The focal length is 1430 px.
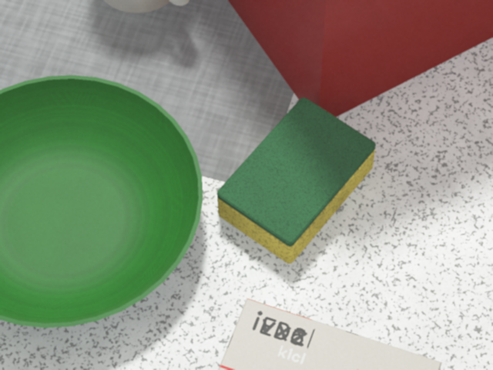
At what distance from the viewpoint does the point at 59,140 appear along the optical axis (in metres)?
1.008

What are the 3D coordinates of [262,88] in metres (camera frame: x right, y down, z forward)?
(0.012, -0.070, 1.038)

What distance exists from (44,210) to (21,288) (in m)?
0.063

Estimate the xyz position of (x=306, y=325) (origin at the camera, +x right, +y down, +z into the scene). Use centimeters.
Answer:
(3.7, 8.7, 87.8)

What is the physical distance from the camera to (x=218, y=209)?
0.977 meters

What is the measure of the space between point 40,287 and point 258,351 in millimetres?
172

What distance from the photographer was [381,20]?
949 millimetres

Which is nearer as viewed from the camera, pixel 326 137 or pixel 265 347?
pixel 265 347

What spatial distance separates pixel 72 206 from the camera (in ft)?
3.240

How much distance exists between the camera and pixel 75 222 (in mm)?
981

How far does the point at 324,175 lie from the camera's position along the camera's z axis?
965mm

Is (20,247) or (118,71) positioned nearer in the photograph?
(20,247)

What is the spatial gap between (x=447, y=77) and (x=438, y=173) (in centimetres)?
8.2

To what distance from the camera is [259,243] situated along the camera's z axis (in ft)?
3.190

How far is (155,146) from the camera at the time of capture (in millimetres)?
991

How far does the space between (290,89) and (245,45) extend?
51 millimetres

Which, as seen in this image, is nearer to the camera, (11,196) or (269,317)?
(269,317)
